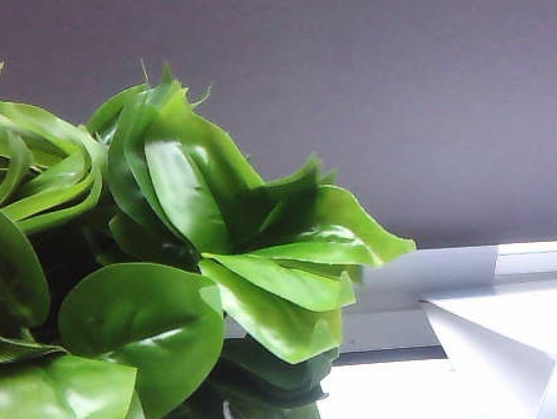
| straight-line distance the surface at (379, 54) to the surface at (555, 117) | 187 mm |
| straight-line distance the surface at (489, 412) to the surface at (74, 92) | 449 mm |
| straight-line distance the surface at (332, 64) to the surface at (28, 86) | 263 mm |
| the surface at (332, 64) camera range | 497 mm |
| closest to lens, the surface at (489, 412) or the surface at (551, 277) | the surface at (489, 412) |
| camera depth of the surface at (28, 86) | 514 mm |
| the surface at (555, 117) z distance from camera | 529 mm |
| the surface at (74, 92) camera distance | 517 mm |
